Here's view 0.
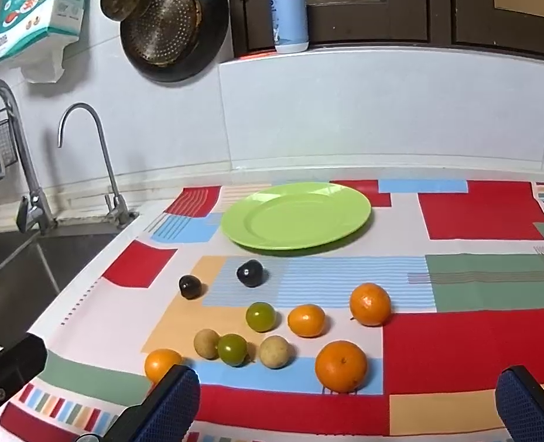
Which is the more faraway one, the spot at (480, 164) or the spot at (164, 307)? spot at (480, 164)
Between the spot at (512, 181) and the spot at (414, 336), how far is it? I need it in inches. 16.2
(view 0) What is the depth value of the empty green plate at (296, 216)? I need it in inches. 21.5
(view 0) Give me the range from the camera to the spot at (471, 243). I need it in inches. 16.4
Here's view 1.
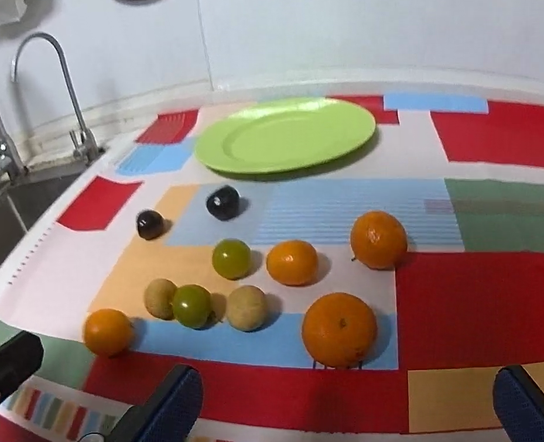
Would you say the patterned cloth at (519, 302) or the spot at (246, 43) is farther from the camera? spot at (246, 43)
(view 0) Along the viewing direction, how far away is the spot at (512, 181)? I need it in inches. 20.7
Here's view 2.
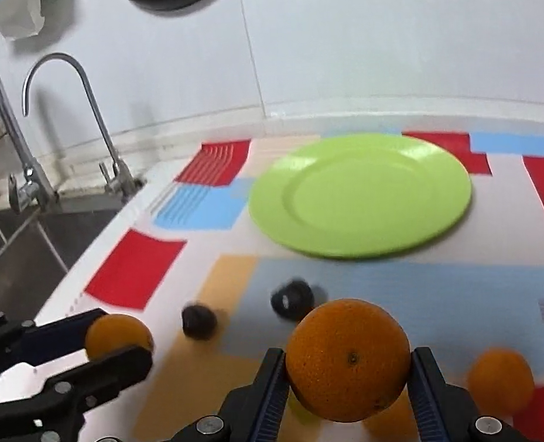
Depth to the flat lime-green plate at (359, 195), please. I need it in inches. 13.8
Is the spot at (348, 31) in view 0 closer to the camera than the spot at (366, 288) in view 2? no
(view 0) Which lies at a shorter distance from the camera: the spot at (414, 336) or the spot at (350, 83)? spot at (414, 336)
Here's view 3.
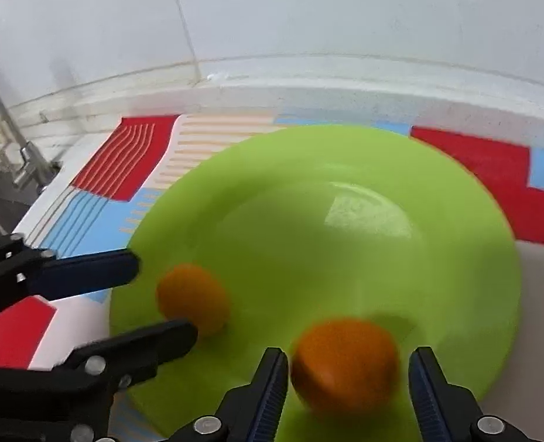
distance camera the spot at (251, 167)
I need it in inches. 9.4
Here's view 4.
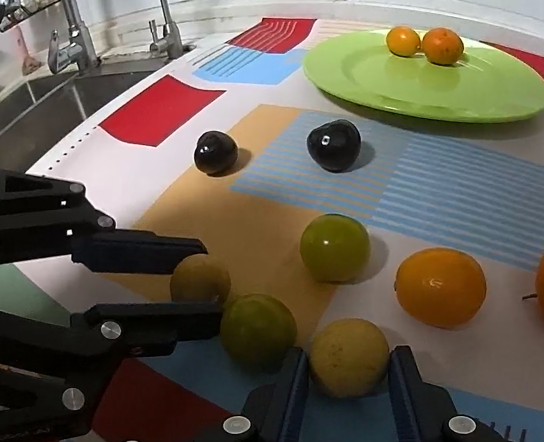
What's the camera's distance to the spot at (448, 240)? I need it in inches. 6.2
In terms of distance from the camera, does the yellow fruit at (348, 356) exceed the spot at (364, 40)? no
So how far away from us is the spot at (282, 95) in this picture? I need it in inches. 11.5
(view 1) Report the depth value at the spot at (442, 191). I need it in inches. 12.1
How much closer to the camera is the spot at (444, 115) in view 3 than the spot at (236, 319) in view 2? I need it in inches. 1.9
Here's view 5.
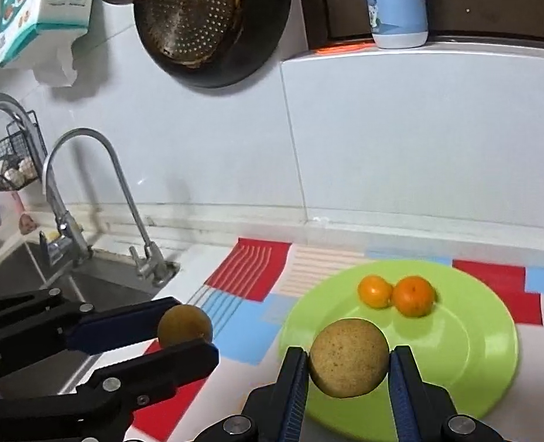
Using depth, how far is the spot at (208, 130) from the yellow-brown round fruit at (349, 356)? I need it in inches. 16.4
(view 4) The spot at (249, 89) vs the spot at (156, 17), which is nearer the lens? spot at (249, 89)
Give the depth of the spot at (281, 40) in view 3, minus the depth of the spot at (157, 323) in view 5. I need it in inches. 3.4
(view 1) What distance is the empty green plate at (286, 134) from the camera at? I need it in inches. 17.8
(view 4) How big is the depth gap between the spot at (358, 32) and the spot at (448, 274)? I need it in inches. 9.1
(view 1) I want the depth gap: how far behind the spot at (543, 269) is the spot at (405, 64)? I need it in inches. 10.4
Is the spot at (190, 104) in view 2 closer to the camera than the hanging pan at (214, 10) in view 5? no
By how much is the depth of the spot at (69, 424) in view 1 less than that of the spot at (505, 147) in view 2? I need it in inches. 7.0
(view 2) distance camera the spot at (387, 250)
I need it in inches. 10.2
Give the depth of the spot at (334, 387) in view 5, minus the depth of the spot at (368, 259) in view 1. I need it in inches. -5.1
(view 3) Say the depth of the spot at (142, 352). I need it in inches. 4.7
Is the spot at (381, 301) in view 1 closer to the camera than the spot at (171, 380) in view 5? no
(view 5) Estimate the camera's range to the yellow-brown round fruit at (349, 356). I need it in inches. 4.0
